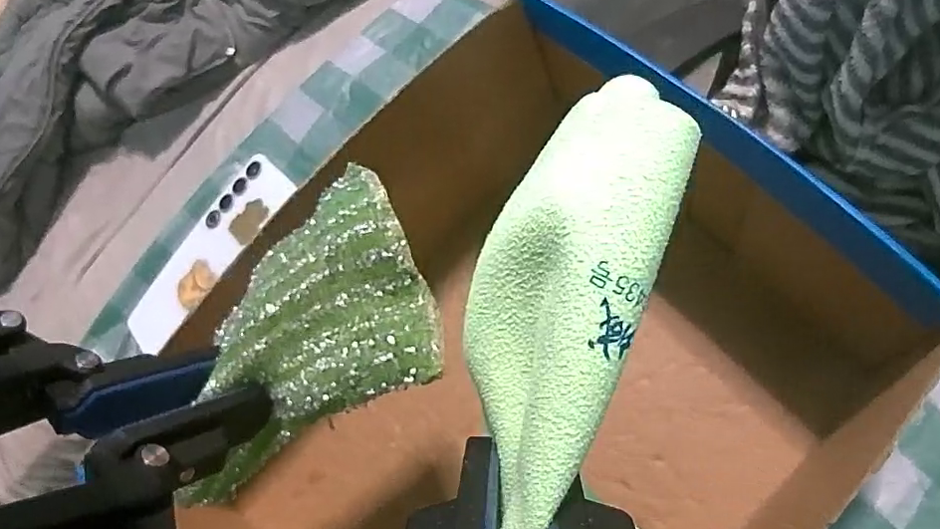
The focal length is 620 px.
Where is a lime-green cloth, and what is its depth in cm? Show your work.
Pixel: (569, 263)
Endpoints: (467, 363), (607, 402)
Size in the image = √((607 - 467)² + (402 - 363)²) = 145 px
Physical size ≈ 2.8 cm
Depth = focal length · physical size / size in the image = 620 · 2.8 / 145 = 12.0 cm
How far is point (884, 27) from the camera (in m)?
0.310
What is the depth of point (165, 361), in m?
0.152
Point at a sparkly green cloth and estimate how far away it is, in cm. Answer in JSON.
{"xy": [337, 317], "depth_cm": 16.3}
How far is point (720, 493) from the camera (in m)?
0.267
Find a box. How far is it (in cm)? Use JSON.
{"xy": [790, 339], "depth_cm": 27.8}
